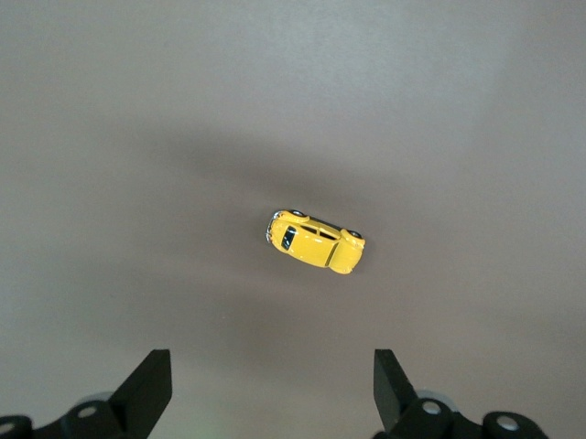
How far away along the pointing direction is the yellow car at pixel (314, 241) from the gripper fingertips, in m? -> 0.209 meters
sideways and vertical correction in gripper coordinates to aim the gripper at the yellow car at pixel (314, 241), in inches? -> 1.2 inches to the right, 1.0 inches up
